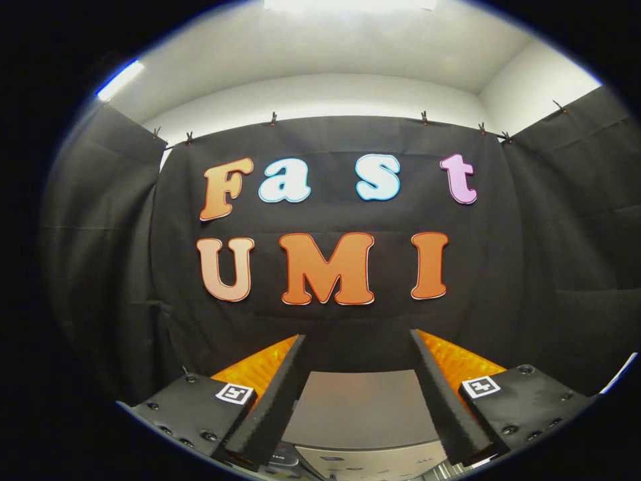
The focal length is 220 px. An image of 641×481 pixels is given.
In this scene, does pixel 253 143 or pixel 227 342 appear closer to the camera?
pixel 227 342

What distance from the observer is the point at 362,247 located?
2.662ft

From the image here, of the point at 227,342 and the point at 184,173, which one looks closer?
the point at 227,342

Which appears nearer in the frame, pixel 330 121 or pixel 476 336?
pixel 476 336

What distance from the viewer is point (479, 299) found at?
0.702 metres

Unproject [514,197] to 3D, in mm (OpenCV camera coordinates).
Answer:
(938, -266, 745)

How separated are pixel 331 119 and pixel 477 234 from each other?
92.7 centimetres

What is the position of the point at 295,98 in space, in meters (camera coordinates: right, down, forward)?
(-0.202, -1.001, 1.076)

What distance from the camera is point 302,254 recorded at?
84.1 centimetres

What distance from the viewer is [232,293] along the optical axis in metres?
0.871

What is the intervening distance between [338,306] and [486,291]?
0.634 m

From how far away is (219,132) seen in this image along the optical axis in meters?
1.046

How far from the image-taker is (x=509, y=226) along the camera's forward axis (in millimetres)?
730

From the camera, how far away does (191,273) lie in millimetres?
925

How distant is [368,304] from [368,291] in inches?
2.24

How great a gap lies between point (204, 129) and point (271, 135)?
24.48 inches

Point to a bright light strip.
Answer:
[119,80]

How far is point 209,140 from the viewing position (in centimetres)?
104.6
